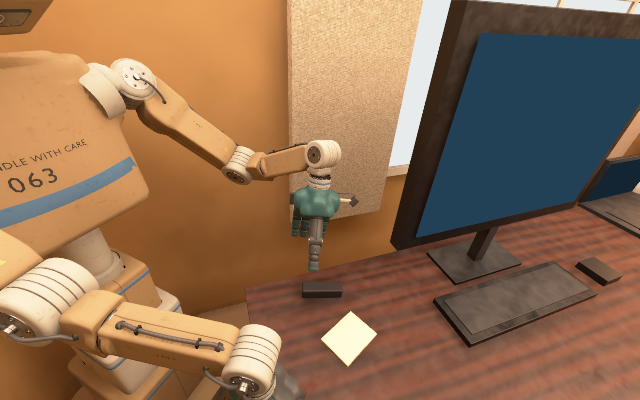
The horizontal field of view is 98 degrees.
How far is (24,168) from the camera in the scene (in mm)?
529

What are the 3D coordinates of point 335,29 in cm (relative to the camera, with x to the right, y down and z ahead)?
(5.4, -59.6, 98.2)

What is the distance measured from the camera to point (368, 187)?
4.738ft

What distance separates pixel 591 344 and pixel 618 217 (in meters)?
0.871

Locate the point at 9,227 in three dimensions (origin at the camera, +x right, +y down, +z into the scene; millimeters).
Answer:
(-588, 52, 532)

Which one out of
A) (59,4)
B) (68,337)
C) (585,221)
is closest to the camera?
(68,337)

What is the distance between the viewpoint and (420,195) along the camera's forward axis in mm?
744

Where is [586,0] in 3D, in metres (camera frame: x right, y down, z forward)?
(1.295, -0.970, 1.365)

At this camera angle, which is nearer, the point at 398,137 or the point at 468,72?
the point at 468,72

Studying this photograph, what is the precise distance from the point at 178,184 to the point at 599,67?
1414mm

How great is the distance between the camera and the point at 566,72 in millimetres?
667

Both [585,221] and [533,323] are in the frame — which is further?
[585,221]

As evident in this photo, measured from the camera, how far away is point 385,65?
1117 mm

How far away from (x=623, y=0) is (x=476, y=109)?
5.363ft

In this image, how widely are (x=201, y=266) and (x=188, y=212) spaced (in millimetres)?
354

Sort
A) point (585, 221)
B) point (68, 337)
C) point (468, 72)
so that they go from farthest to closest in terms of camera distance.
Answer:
point (585, 221)
point (468, 72)
point (68, 337)

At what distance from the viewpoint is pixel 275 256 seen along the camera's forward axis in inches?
64.02

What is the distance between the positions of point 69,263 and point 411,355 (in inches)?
31.22

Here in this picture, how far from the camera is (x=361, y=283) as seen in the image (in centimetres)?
96.6

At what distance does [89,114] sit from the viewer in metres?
0.622

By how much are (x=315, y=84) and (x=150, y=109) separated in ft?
1.899

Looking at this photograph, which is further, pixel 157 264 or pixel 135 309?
pixel 157 264

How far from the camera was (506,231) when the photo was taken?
1.244 metres
